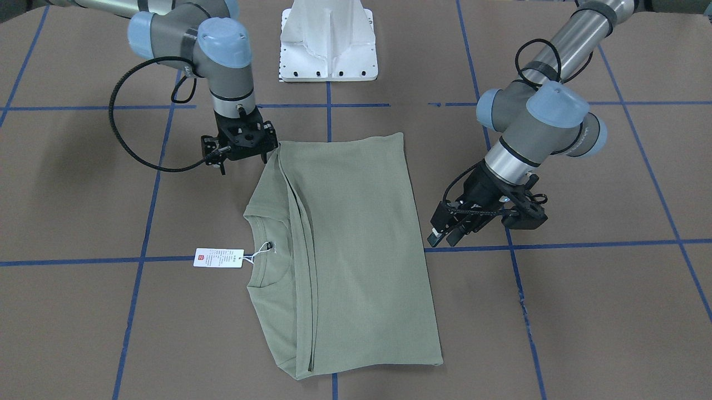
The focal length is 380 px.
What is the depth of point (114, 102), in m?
1.003
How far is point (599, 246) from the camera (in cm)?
87.4
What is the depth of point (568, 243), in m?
0.873
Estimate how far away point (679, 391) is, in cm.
75.1
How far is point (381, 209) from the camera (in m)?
0.875
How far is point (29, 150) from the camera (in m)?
0.906
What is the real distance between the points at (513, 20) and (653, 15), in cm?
45.3
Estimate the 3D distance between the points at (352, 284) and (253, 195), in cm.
30.8
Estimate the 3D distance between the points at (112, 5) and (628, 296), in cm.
118.2
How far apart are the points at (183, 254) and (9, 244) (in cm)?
36.6
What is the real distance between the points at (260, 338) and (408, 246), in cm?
35.5
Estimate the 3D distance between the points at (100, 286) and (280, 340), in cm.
38.6
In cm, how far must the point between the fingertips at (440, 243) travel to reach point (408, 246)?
11.3
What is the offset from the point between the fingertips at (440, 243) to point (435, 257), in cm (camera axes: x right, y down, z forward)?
1.4, 4.2, 11.0
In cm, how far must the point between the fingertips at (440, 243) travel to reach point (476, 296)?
17.2
